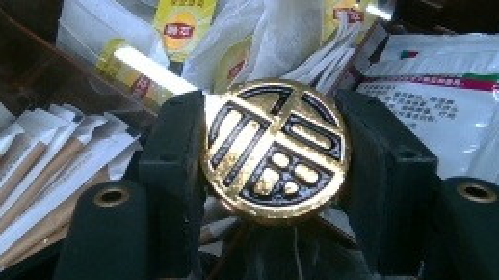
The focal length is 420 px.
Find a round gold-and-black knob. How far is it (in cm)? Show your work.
Pixel: (274, 151)
Endpoints: (275, 80), (275, 221)
Size in pixels = 221 - 80 = 141 px
Real size ≈ 3.1 cm
Depth = focal length × real size / size in pixels = 420 × 3.1 / 141 = 9.2 cm
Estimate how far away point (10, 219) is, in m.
0.140
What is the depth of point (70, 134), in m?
0.154
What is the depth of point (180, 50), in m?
0.159
